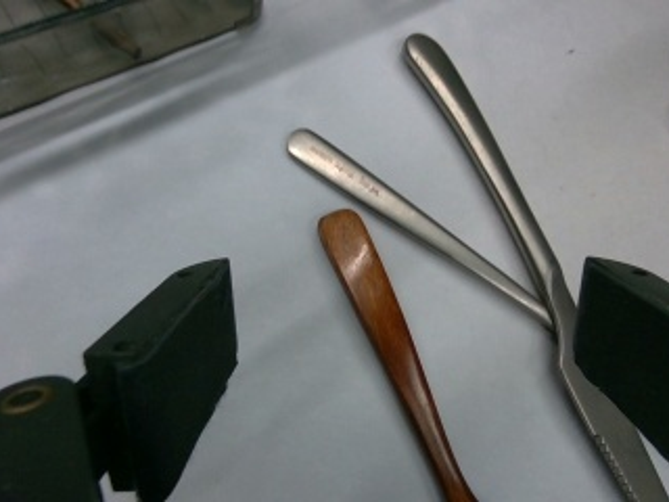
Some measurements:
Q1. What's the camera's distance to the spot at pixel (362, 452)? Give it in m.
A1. 0.15 meters

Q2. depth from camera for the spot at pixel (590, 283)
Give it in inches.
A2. 3 inches

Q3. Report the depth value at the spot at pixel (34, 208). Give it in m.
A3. 0.15 meters

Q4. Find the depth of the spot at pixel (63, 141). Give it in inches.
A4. 6 inches

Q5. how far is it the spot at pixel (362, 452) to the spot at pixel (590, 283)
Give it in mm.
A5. 93 millimeters

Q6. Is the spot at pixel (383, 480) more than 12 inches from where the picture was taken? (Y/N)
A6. N

